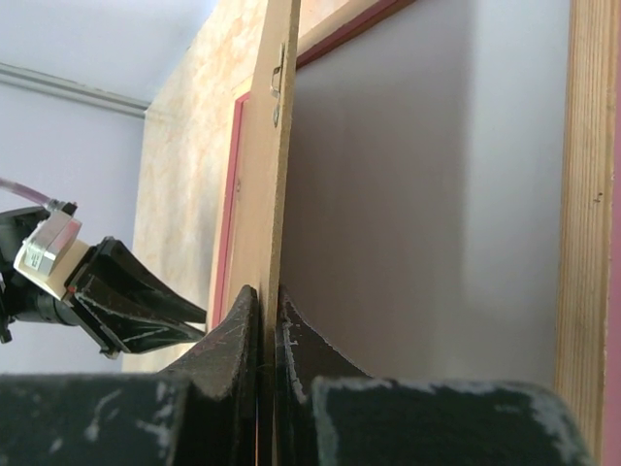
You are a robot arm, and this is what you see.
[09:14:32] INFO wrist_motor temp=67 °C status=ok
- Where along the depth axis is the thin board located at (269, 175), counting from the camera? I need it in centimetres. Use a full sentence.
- The distance between the lens and the thin board located at (269, 175) is 13.4 centimeters.
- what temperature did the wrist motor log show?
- 67 °C
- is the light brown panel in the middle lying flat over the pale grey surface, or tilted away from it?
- it's tilted away from it, seen nearly edge-on.
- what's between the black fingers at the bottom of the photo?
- the edge of a thin, light brown wooden panel is between them.
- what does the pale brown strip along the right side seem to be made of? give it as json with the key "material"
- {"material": "wood"}
